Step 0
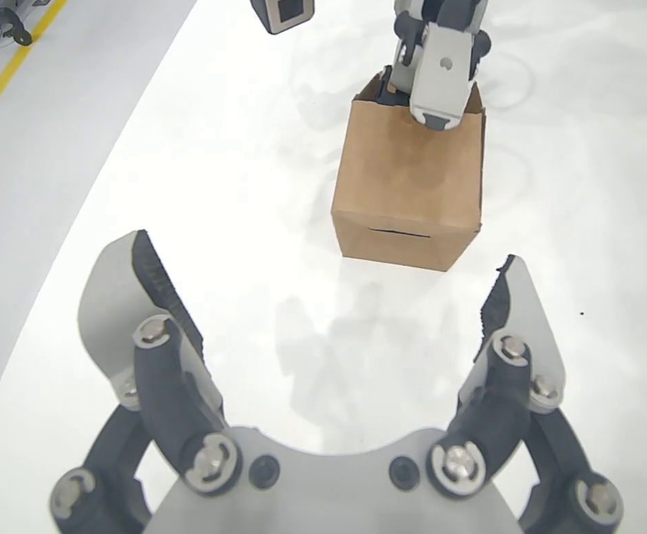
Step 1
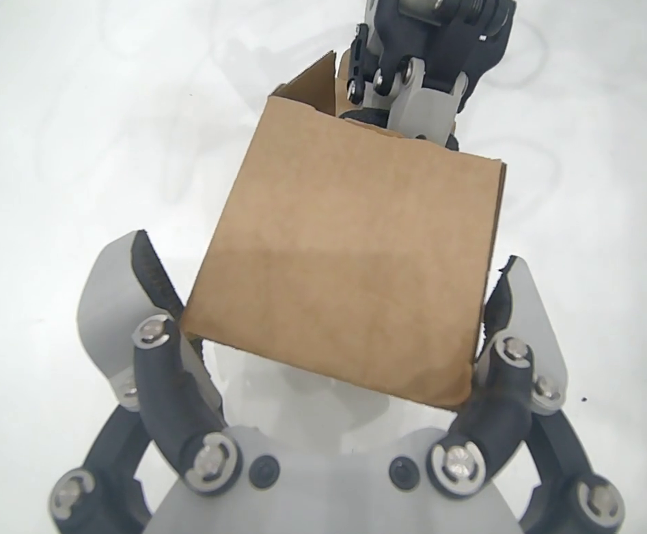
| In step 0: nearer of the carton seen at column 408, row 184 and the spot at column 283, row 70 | carton seen at column 408, row 184 |
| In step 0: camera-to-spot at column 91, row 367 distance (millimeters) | 253 |
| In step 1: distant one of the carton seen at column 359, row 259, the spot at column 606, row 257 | spot at column 606, row 257 |
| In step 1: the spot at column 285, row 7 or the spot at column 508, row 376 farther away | spot at column 285, row 7 |
